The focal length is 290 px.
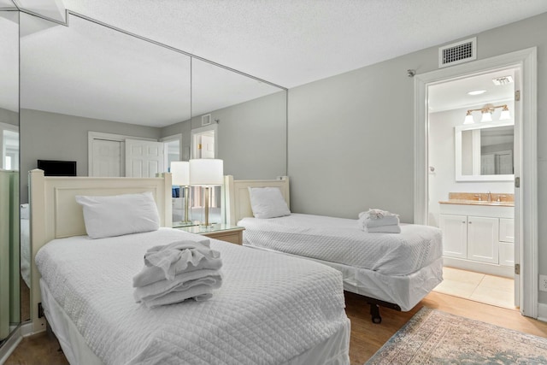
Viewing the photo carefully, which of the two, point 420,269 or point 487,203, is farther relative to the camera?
point 487,203

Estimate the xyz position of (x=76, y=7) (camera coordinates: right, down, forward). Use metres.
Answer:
(-1.50, -1.34, 2.25)

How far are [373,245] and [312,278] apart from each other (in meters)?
1.14

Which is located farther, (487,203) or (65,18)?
(487,203)

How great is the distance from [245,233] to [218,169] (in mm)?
821

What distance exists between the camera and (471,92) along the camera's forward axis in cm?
385

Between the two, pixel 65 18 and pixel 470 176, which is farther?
pixel 470 176

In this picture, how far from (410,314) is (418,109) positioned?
78.4 inches

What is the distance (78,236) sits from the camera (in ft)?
7.56

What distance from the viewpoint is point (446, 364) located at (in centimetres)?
178

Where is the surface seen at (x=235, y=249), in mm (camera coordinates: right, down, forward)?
(-239, 420, 1856)

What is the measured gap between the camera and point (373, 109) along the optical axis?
134 inches

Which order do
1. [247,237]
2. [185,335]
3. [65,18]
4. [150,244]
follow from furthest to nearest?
[247,237] > [65,18] > [150,244] > [185,335]

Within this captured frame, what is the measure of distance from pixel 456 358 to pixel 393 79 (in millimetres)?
2655

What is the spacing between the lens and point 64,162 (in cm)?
232

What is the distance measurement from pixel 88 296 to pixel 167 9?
213cm

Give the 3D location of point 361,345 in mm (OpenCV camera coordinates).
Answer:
(597, 1112, 2010)

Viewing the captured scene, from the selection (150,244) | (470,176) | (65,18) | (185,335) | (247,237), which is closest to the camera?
(185,335)

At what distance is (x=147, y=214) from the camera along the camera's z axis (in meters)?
2.41

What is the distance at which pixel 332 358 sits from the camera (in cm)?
139

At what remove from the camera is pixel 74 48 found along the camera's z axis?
2.42 meters

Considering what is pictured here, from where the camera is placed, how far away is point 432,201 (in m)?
4.70

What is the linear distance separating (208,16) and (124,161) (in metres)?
1.43
